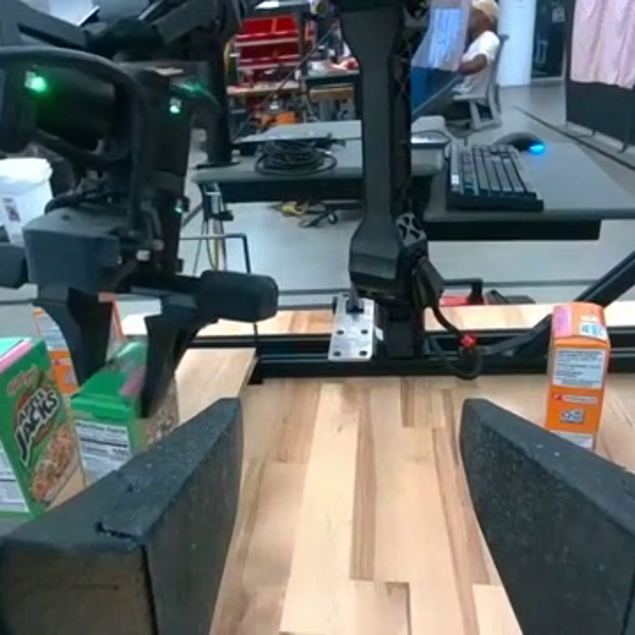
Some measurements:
To back away from the orange box seen at (581, 341), should the gripper move toward the left or right side of the image?
a: left
b: right
Answer:
a
If the camera wanted to lean toward the orange box seen at (581, 341), which way would it lean, right or left?
a: left
b: right
Answer:
b
